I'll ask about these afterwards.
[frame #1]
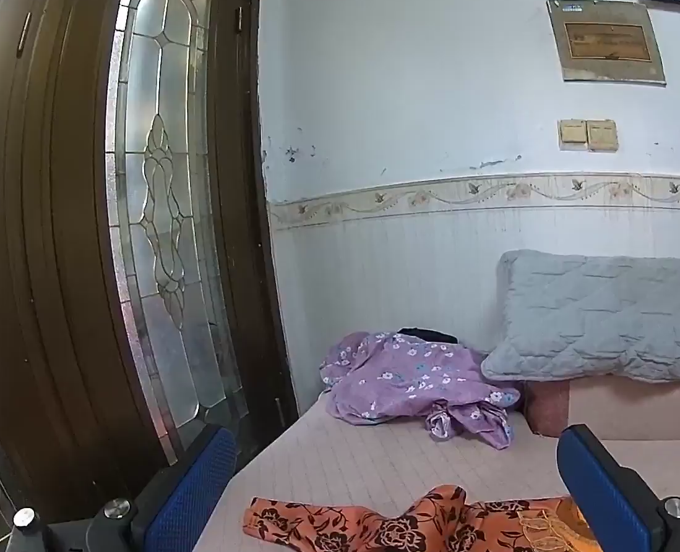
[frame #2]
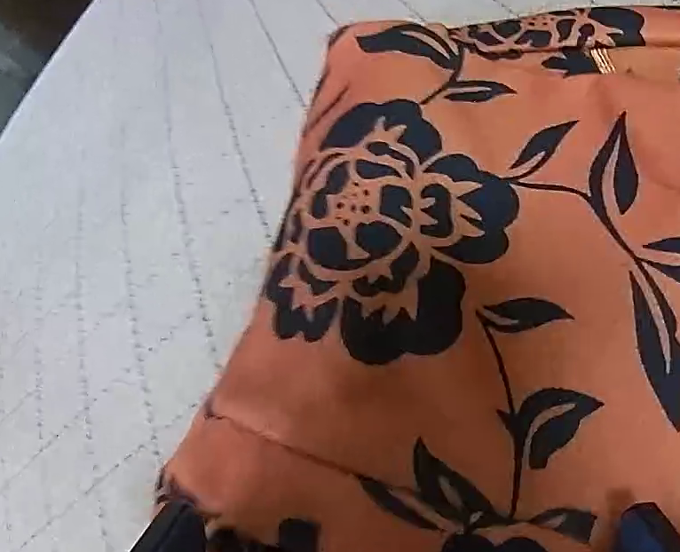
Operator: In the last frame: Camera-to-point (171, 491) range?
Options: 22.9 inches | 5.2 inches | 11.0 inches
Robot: 5.2 inches
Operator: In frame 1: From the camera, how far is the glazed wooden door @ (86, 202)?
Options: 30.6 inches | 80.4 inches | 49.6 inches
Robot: 30.6 inches
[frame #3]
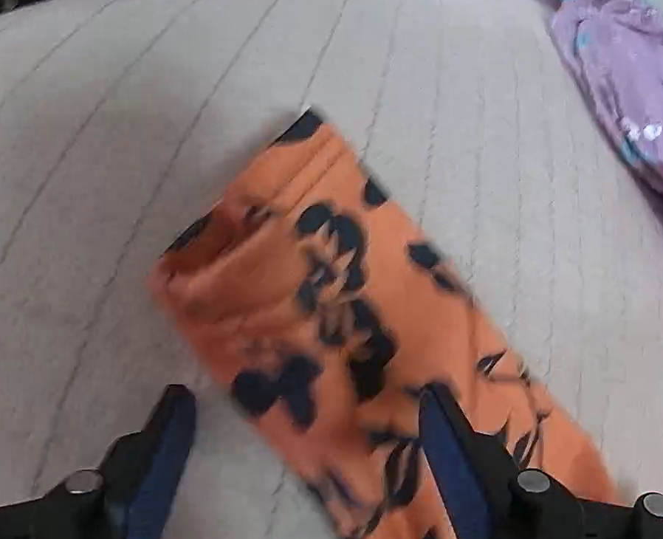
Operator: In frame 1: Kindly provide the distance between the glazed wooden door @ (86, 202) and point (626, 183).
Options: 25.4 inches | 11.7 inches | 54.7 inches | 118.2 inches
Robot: 54.7 inches
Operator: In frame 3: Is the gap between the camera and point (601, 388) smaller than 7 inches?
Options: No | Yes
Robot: No
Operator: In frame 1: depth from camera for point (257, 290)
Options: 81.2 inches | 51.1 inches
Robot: 51.1 inches
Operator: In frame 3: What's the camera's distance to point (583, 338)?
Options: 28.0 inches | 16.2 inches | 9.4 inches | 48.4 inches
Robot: 9.4 inches
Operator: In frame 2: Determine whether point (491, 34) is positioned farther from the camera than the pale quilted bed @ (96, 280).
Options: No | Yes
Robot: No
